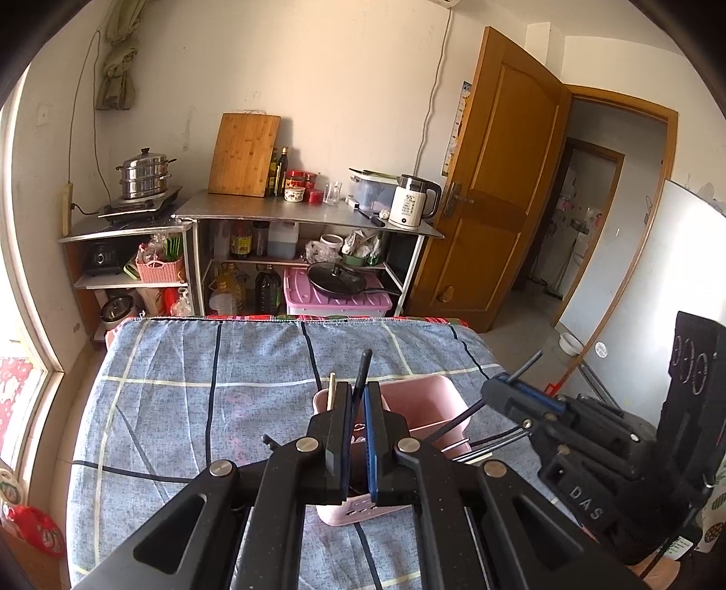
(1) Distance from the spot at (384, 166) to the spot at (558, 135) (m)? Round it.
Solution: 1.2 m
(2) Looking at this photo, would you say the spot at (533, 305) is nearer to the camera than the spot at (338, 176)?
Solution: No
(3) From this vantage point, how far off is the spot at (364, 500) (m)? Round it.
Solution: 0.2 m
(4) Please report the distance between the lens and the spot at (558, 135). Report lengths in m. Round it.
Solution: 1.1 m
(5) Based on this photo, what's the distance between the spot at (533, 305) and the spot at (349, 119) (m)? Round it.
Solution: 2.7 m
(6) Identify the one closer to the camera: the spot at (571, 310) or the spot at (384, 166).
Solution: The spot at (384, 166)
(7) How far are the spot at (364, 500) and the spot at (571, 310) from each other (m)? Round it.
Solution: 3.0 m
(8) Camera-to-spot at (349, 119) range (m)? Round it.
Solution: 1.2 m
